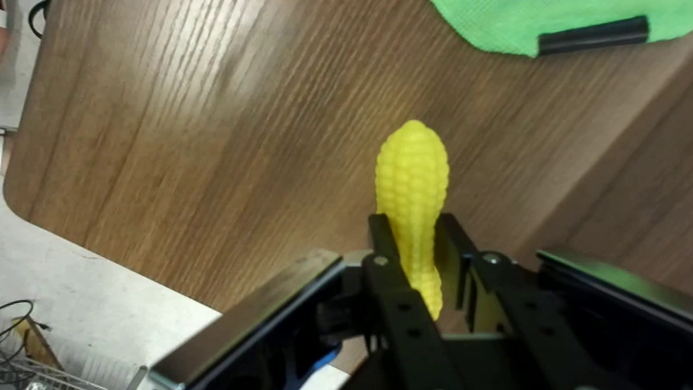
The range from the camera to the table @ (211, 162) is 24 centimetres.
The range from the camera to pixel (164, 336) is 115 centimetres.
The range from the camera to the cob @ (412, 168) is 16 centimetres.
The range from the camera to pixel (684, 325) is 10 centimetres.
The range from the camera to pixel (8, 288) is 109 centimetres.
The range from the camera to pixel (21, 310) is 113 centimetres.
